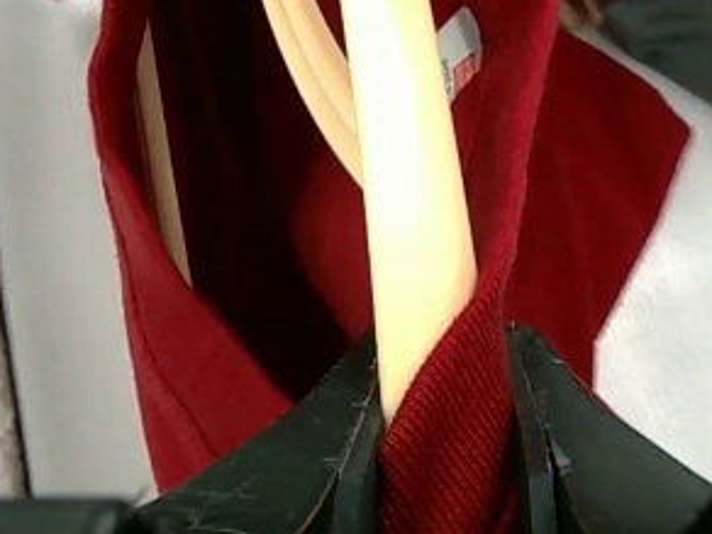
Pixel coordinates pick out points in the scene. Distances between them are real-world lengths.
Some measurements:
A straight line from point (298, 310) to point (447, 445) would be 9 cm long.
Looking through the camera, point (196, 249) is about 19 cm away.
From where the picture was taken, point (637, 459) is about 9 cm away.
